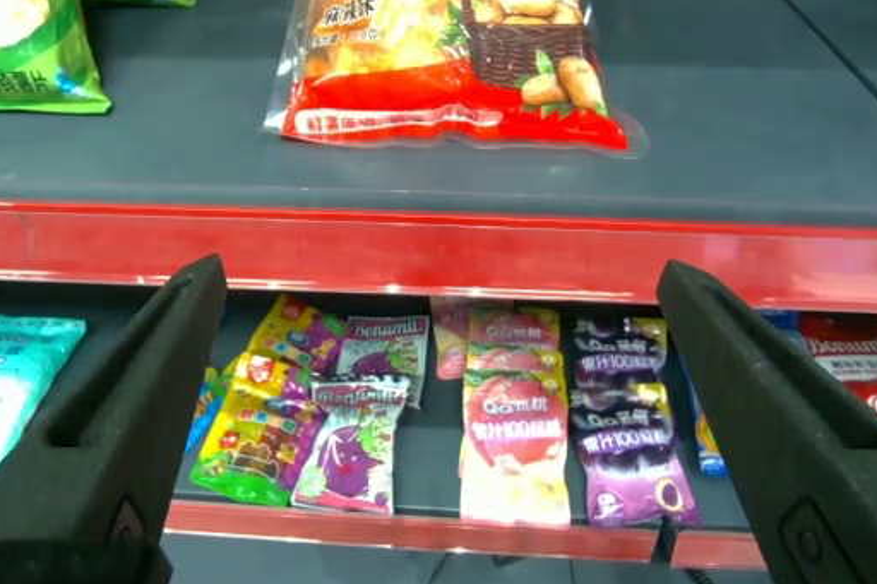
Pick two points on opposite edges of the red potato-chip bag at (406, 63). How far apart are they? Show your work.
Real size ≈ 16.6 cm
Endpoints: (280, 60), (600, 69)
Size in pixels = √((600 - 280)² + (69 - 60)²) = 320 px
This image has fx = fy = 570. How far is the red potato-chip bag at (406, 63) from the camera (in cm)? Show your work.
Depth = focal length · real size / size in pixels = 570 · 16.6 / 320 = 29.6 cm
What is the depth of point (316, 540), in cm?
59.5
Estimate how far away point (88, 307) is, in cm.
74.0
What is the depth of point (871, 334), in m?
0.686
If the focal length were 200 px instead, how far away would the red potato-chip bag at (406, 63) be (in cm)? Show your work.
Depth = focal length · real size / size in pixels = 200 · 16.6 / 320 = 10.4 cm
